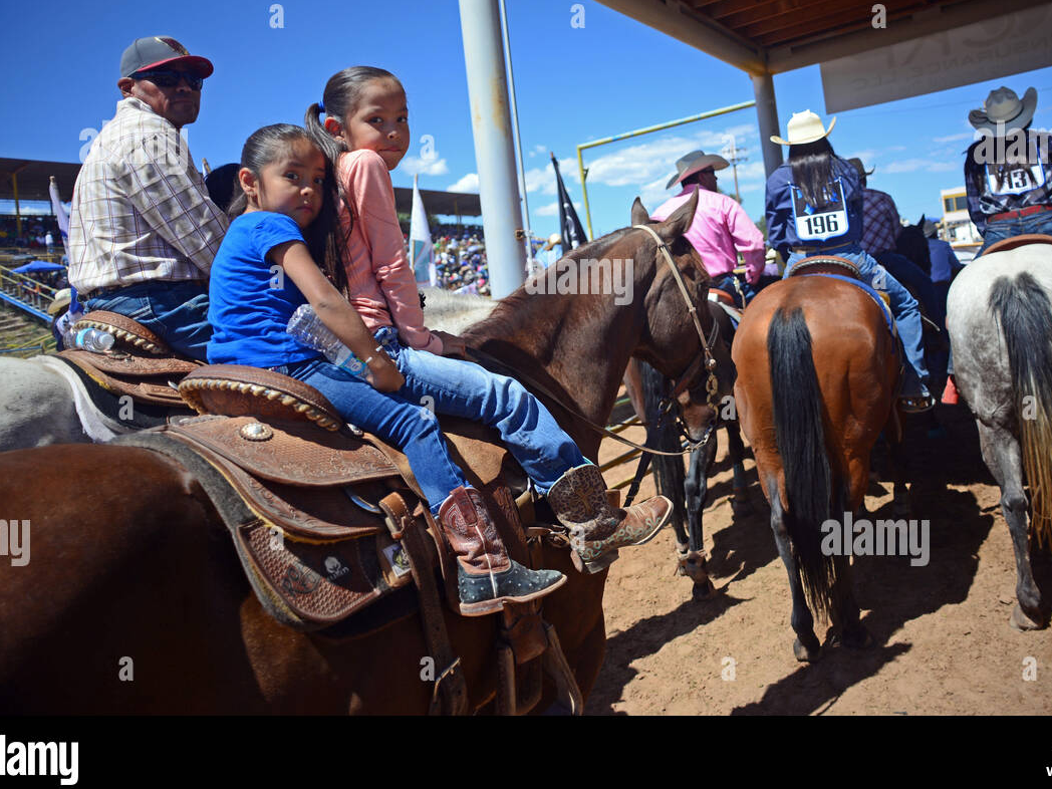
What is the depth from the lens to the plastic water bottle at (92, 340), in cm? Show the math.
Edges: (74, 334), (114, 345)
Actual size across the line of sight ≈ 16.8 cm
Apparent size = √((114 - 74)² + (345 - 334)²) = 41 px
Focal length ≈ 690 px
Distance from the camera = focal length × actual size / apparent size = 690 × 16.8 / 41 = 282.7 cm
